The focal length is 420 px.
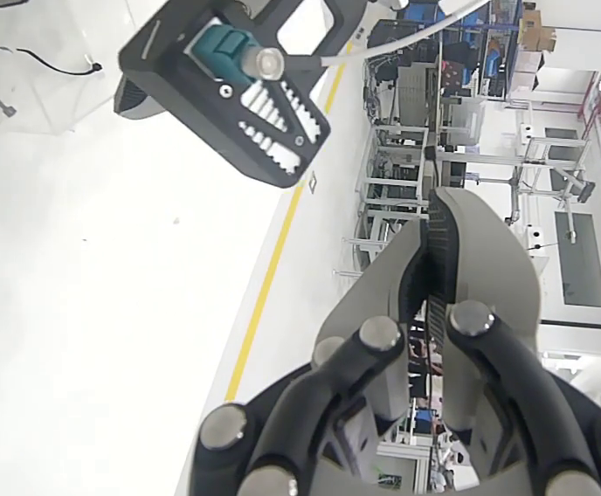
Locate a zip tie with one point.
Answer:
(72, 72)

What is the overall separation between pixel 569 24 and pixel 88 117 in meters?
6.00

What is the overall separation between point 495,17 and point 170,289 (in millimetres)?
5580

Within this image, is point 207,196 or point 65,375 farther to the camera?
point 207,196

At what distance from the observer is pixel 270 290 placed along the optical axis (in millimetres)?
2459

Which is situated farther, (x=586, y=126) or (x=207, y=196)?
(x=586, y=126)

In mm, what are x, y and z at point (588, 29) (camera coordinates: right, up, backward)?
(3554, 2751, -4322)

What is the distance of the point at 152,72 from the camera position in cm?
12.6

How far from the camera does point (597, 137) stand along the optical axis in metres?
6.08

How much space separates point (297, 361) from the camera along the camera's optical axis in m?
2.99

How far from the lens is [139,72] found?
0.13 metres

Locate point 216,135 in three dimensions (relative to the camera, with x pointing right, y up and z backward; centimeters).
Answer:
(-2.6, 3.7, -14.7)

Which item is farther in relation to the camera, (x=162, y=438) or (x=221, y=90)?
(x=162, y=438)

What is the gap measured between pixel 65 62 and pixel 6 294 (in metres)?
0.15

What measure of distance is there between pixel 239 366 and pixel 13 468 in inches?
76.27

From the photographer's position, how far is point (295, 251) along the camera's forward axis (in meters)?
2.77

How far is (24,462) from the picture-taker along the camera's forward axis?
0.32 m

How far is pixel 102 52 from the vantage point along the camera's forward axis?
1.108 ft
